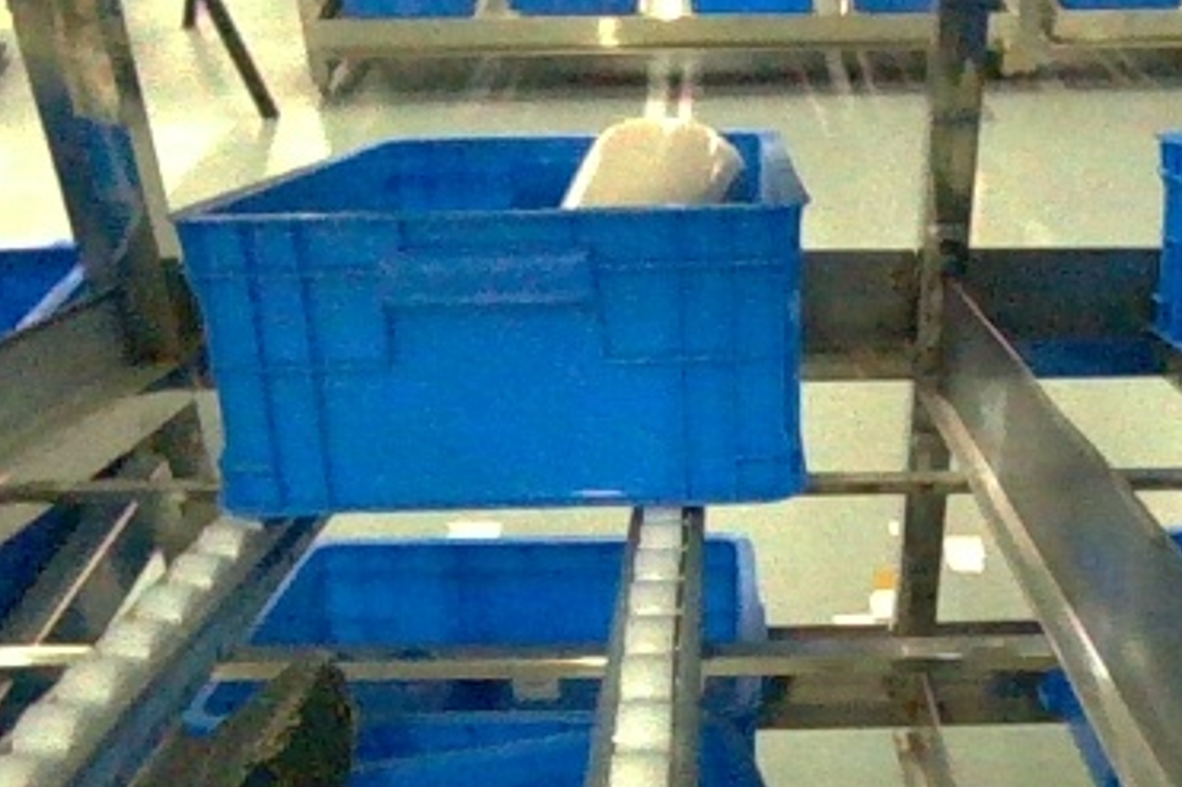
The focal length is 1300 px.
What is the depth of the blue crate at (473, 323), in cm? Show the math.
Real size ≈ 29.7 cm
Opposite edges: (208, 332), (797, 314)
Size in the image = sqrt((797 - 208)^2 + (332 - 314)^2) = 589 px
Depth = focal length * real size / size in the image = 1300 * 29.7 / 589 = 65.6 cm
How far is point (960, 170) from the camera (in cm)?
100.7
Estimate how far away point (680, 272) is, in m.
0.647
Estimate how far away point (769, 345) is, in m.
0.668
